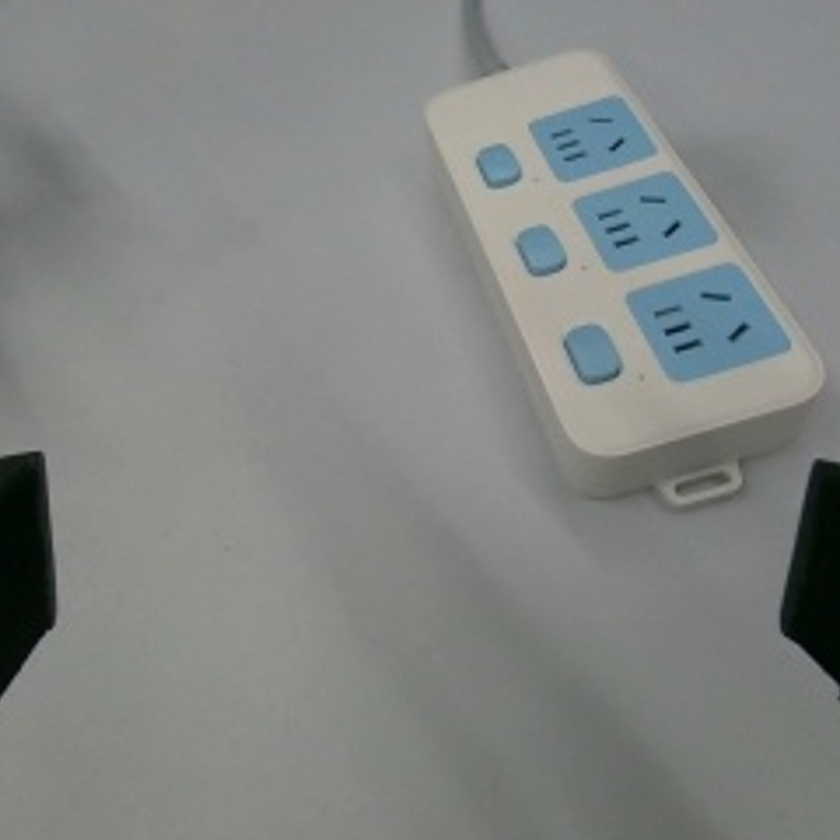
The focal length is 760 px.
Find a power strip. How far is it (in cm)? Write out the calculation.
Position in the image: (666, 358)
Edge pixels: (505, 328), (730, 232)
Size in pixels = sqrt((730 - 505)^2 + (328 - 232)^2) = 245 px
Physical size: about 7.3 cm
Depth = focal length * physical size / size in pixels = 760 * 7.3 / 245 = 22.6 cm
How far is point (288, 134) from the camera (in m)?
0.341
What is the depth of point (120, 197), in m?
0.344
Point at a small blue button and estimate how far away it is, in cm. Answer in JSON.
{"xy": [537, 243], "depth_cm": 23.8}
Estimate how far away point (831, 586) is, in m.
0.082
